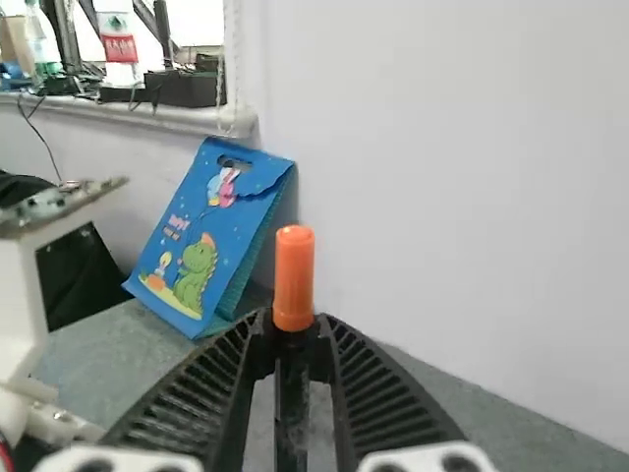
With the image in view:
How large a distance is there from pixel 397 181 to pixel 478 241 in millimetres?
103

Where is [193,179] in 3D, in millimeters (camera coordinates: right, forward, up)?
(-179, 606, 78)

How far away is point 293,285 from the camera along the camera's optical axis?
117mm

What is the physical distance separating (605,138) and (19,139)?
124.1 cm

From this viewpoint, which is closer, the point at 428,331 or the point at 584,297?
the point at 584,297

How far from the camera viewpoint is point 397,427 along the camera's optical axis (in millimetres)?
82

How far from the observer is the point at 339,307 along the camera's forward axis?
59.4cm

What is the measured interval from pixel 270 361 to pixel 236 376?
0.89 inches

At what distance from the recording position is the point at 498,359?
48.3cm

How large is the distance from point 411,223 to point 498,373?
192 mm

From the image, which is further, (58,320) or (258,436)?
(58,320)

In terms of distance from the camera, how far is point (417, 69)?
16.56 inches

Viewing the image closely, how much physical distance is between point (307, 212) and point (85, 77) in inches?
29.40

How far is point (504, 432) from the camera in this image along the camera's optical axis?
42.9 cm

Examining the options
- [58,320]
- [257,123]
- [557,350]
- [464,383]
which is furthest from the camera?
[58,320]

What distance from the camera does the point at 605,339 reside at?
405mm

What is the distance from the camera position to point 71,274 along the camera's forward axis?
2.399ft

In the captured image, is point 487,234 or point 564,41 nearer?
point 564,41

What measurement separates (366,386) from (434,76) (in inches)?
14.86

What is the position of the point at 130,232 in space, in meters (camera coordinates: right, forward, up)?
(-0.382, 0.877, 0.008)

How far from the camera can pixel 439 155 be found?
435 millimetres

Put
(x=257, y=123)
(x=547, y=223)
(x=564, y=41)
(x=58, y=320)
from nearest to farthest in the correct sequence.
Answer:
(x=564, y=41), (x=547, y=223), (x=257, y=123), (x=58, y=320)

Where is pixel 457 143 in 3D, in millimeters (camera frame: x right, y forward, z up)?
(126, 420, 89)
